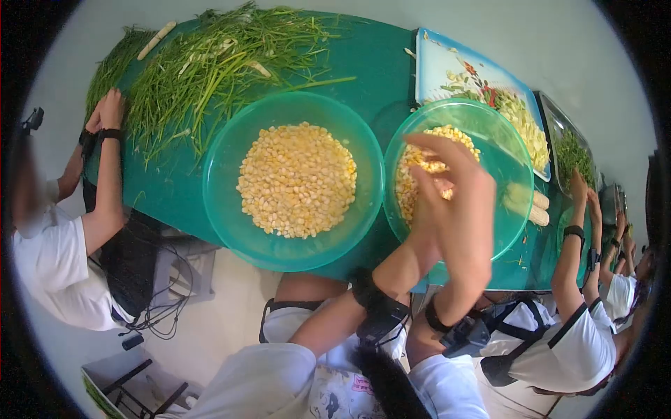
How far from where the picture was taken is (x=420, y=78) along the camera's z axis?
1.154 feet

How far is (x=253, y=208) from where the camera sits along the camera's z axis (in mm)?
303

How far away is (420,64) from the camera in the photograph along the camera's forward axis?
354 millimetres

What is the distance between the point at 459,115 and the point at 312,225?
13.99 inches

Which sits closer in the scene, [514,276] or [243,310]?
[514,276]

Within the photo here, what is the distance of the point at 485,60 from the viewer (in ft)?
1.30

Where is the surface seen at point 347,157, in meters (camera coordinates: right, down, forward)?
(0.016, -0.068, 0.305)

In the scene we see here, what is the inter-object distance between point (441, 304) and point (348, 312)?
124 mm

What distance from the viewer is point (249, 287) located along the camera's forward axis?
94.9cm

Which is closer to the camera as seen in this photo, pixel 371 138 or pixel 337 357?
pixel 371 138

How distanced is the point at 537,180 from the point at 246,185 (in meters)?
0.62

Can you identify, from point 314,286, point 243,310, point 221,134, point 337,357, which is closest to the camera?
point 221,134

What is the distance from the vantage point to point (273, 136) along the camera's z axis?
1.018 ft

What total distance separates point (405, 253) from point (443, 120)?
26.8cm

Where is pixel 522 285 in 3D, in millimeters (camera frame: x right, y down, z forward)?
(434, 187, 329)

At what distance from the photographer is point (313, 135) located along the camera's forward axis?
30.8 centimetres

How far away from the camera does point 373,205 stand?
0.819ft

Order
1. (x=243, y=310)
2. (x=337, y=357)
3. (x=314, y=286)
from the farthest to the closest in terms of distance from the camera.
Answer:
(x=243, y=310), (x=314, y=286), (x=337, y=357)

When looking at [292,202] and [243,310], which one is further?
[243,310]

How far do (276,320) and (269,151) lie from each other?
0.34 metres

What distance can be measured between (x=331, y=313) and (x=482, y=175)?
245 millimetres

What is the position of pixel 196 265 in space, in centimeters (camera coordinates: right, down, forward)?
(-77.3, 33.8, 96.3)

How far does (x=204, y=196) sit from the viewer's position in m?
0.24
